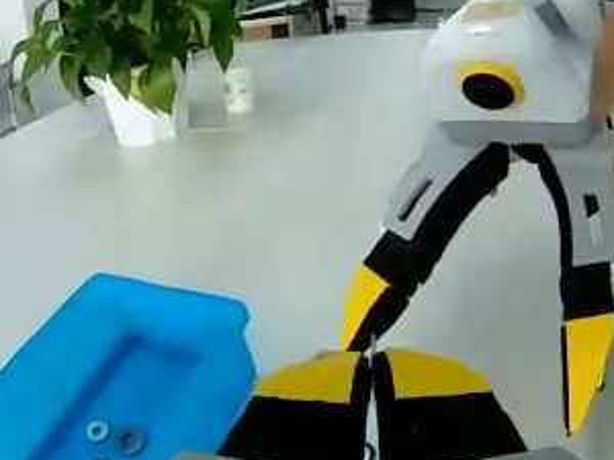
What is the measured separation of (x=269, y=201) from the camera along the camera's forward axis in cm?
44.6

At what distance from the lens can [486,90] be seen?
15.5 centimetres

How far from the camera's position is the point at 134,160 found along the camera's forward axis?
0.613 m

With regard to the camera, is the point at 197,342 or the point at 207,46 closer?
the point at 197,342

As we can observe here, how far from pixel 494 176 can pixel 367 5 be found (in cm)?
542.9

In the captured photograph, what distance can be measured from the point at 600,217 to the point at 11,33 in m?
3.444

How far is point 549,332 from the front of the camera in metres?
0.238

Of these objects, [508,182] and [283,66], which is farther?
[283,66]

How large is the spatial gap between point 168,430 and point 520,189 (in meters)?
0.376

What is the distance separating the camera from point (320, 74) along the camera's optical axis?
98.1cm

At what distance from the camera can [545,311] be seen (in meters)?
0.253

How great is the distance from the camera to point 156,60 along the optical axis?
21.46 inches

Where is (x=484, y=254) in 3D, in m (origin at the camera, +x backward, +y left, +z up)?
(-0.319, -0.137, -0.022)

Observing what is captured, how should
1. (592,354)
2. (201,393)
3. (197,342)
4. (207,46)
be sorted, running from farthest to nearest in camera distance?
(207,46) → (197,342) → (201,393) → (592,354)

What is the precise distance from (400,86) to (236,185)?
46.0cm

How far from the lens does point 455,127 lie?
190 millimetres

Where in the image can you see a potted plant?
(146, 33)

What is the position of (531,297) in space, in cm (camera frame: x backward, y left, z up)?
(-26.8, -15.2, -5.2)
